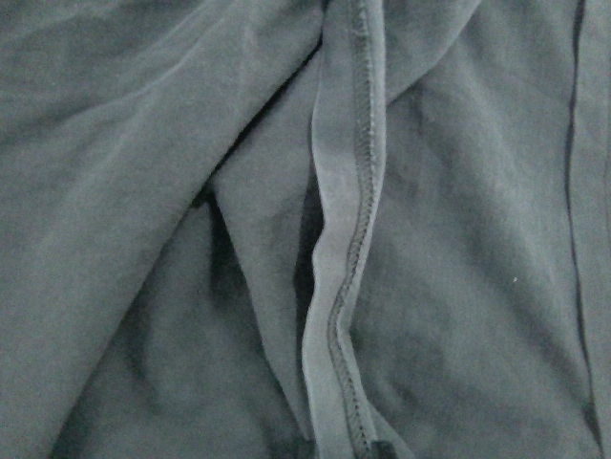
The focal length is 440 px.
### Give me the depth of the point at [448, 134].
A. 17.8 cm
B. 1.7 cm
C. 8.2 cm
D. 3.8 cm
A. 17.8 cm

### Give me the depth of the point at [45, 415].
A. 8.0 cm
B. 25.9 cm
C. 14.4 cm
C. 14.4 cm

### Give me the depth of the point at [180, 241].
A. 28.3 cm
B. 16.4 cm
B. 16.4 cm

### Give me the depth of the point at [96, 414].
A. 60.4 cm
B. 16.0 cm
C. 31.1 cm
B. 16.0 cm

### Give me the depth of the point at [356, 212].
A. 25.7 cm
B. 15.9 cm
B. 15.9 cm

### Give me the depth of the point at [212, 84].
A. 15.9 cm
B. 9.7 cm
A. 15.9 cm

